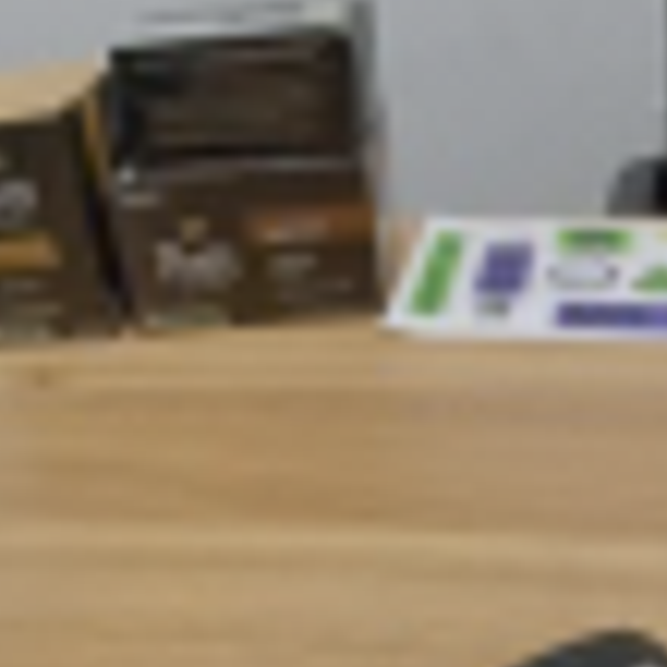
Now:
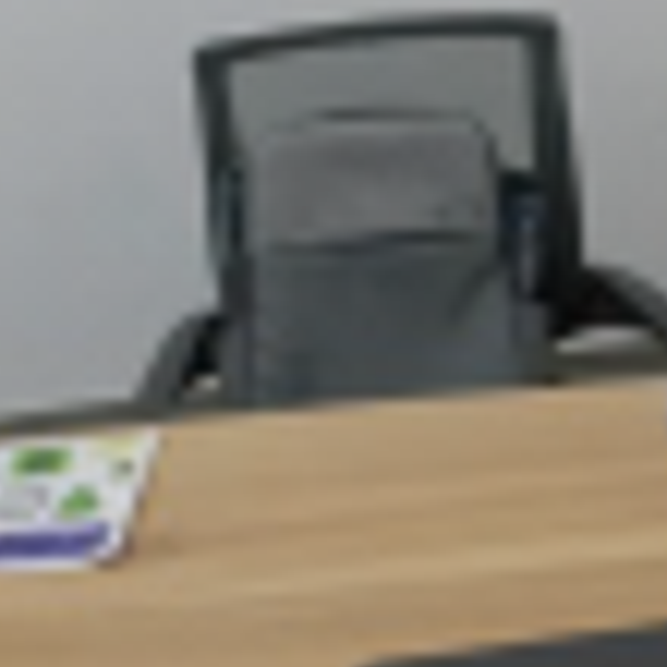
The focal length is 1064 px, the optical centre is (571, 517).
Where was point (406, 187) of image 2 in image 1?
out of view
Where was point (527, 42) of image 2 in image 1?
out of view
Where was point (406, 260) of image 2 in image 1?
out of view
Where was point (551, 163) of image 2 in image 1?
out of view
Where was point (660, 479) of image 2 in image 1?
out of view
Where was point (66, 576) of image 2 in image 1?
out of view
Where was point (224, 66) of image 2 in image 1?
out of view
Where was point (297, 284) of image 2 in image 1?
out of view
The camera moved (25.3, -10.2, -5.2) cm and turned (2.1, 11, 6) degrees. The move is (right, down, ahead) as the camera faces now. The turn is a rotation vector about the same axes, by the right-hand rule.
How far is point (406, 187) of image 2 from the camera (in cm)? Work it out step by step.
In image 1: out of view, so can't triangulate
Depth by eye ~ 104.8 cm
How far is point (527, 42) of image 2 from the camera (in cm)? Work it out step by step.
In image 1: out of view, so can't triangulate
Depth by eye ~ 114.9 cm
